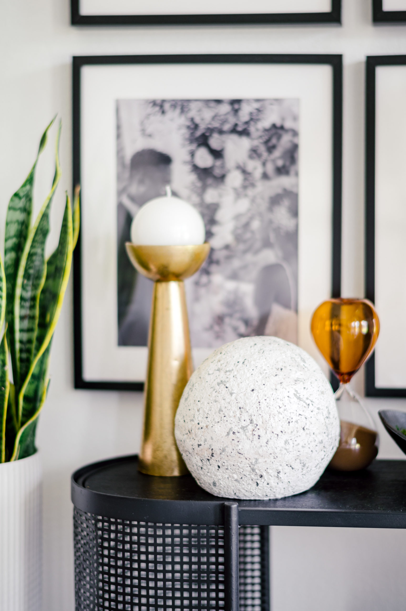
how far between the white picture mat seen at (105, 186) and the speckled white stone sphere seen at (257, 421)
About 449 millimeters, straight-line.
For the speckled white stone sphere and the gold candle holder, whose distance to the camera is larger?
The more distant is the gold candle holder.
how about the amber glass hourglass, is it farther than 2300 millimeters from the camera
No.
If I'm looking through this camera, how far away is the white picture mat seen at (105, 186)?
That's 1107 millimeters.
